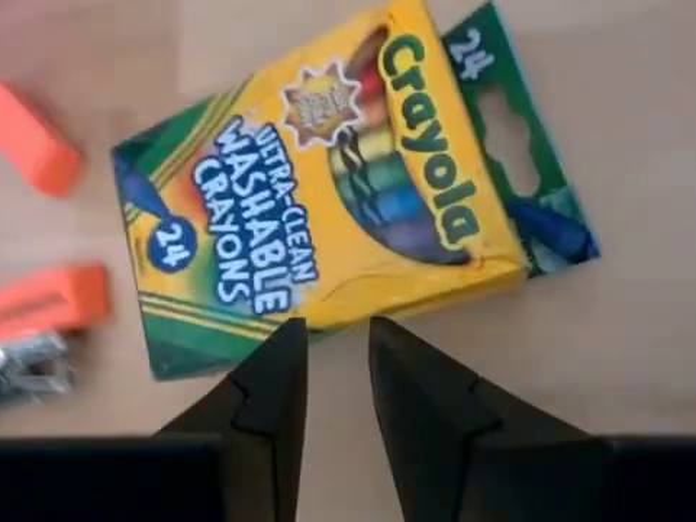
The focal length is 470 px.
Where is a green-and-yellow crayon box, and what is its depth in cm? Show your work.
Location: (315, 189)
Opposite edges: (127, 237), (474, 133)
Size in pixels = √((474 - 127)² + (237 - 133)²) = 362 px
Real size ≈ 9.5 cm
Distance = focal length · real size / size in pixels = 470 · 9.5 / 362 = 12.3 cm
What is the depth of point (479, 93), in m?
0.12
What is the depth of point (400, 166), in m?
0.11
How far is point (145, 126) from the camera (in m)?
0.18
